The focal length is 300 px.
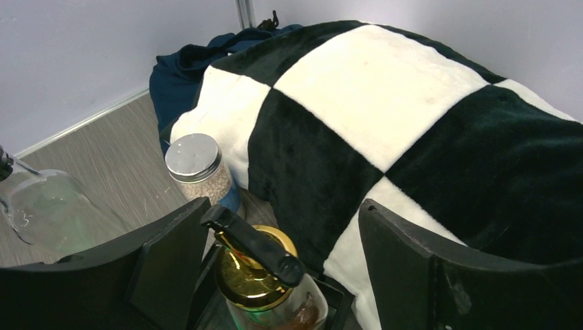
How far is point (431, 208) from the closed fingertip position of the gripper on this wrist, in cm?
12.3

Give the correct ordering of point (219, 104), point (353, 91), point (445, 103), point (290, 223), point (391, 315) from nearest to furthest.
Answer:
1. point (391, 315)
2. point (445, 103)
3. point (353, 91)
4. point (290, 223)
5. point (219, 104)

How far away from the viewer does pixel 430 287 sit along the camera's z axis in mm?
77

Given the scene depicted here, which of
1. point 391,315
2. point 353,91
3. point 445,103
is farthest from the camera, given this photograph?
point 353,91

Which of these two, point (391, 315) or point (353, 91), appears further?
point (353, 91)

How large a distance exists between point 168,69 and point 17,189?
18.62 inches

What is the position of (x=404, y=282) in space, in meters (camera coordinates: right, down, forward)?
(0.037, 0.036, 0.093)

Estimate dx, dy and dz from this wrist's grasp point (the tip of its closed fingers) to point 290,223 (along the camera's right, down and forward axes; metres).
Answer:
(0.006, 0.039, 0.161)

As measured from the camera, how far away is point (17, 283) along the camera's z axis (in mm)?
45

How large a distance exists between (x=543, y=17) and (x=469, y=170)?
0.740 feet

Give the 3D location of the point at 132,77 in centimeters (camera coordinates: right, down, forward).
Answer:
(-34.7, -20.4, 65.8)

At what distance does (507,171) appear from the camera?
0.677 feet

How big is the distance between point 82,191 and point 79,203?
0.049 feet

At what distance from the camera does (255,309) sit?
134 mm

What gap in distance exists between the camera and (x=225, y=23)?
28.34 inches

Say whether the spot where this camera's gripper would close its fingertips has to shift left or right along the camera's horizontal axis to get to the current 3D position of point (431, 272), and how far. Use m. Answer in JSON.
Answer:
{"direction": "right", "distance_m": 0.040}

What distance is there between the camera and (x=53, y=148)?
1.754 feet

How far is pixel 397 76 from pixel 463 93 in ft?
0.18

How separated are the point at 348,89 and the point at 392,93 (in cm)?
3.9

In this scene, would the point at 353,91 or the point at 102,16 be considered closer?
the point at 353,91

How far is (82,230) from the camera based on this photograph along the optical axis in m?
0.26

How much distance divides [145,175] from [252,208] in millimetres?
194

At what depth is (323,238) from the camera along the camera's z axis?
11.01 inches

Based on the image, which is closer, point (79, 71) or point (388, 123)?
point (388, 123)

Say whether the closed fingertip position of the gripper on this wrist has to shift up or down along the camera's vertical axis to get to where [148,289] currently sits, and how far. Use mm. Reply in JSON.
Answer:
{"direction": "down", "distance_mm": 17}

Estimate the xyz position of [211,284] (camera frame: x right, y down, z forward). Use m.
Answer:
(-0.091, 0.138, 0.353)

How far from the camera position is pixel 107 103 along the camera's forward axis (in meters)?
0.66
